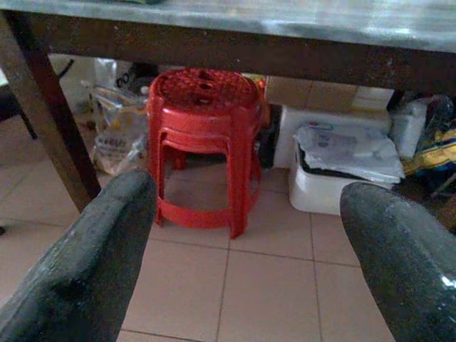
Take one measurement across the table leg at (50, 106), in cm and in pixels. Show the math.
True size ≈ 9.7 cm
Edges: (27, 117), (65, 100)
Size in the image = √((65 - 27)² + (117 - 100)²) = 42 px
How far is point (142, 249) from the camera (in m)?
0.087
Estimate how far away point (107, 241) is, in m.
0.064
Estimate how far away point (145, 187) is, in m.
0.088
